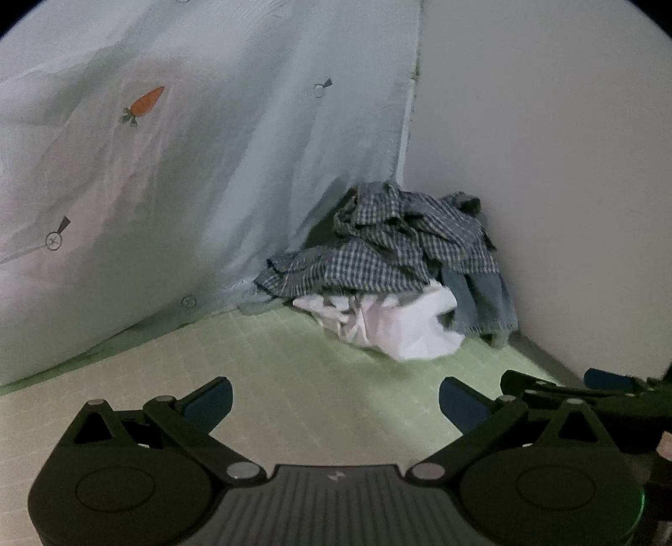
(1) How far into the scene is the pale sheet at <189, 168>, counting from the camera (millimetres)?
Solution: It's roughly 399mm from the lens.
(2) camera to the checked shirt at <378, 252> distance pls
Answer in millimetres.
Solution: 489mm, roughly.
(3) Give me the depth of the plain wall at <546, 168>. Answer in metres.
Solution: 0.428m from the camera.
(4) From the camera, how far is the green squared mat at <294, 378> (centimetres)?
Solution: Approximately 43.9cm.
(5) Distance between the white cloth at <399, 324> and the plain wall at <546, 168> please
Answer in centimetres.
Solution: I get 39.2cm.
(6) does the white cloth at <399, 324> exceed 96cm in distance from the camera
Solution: nope
